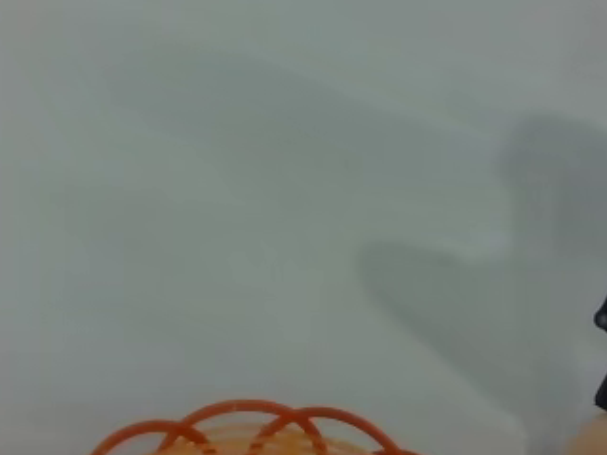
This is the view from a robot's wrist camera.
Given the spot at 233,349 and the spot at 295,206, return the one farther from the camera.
The spot at 295,206.
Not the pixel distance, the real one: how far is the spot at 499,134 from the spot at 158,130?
18.4 cm.
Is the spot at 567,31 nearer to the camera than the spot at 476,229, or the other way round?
The spot at 476,229.
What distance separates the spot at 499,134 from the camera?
61.9 cm.
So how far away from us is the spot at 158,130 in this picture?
55.1 cm.
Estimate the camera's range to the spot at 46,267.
45.7 cm.
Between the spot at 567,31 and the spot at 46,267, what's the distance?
40.9 cm.
